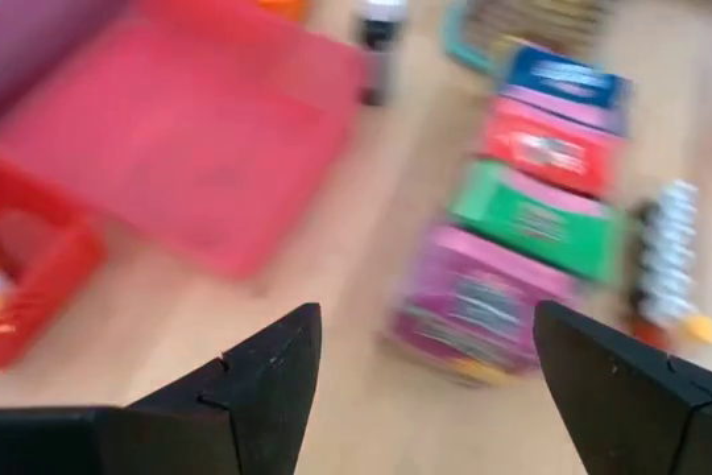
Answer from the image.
Operator: How far is the green box at pixel (537, 217) from where the picture was taken? In meters, please. Format: JSON
Robot: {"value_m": 0.200}
Operator: What's the depth to the red box at pixel (550, 145)? In meters, please. Format: JSON
Robot: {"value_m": 0.216}
Operator: Figure out the length of the green box at pixel (537, 217). In meters, please. Format: JSON
Robot: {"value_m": 0.075}
Operator: how far away is the blue box at pixel (564, 79) from the camera in this shot
In meters, please. Format: JSON
Robot: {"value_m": 0.240}
